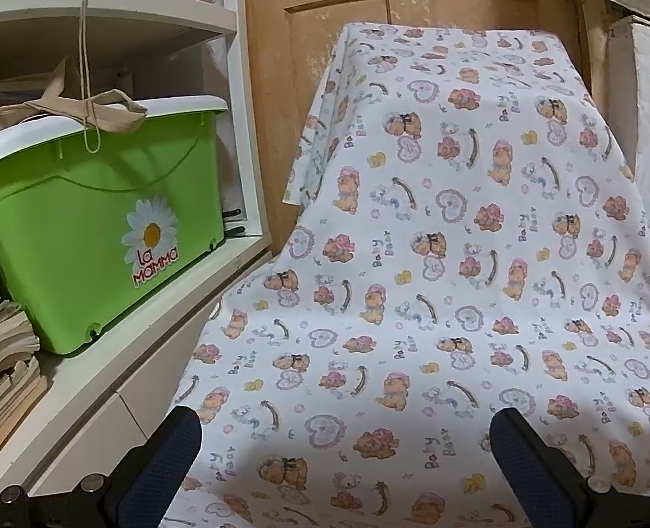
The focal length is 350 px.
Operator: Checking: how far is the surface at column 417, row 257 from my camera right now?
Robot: The camera is 0.368 m from the surface at column 417, row 257.
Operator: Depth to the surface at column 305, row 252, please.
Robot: Looks like 0.362 m.
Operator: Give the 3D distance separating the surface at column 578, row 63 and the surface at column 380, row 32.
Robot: Estimated: 0.403 m.
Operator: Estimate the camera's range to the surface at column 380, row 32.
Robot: 0.453 m.
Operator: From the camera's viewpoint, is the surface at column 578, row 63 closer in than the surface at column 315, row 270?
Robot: no
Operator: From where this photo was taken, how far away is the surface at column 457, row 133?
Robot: 0.320 m.
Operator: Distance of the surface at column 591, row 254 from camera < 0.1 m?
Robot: no
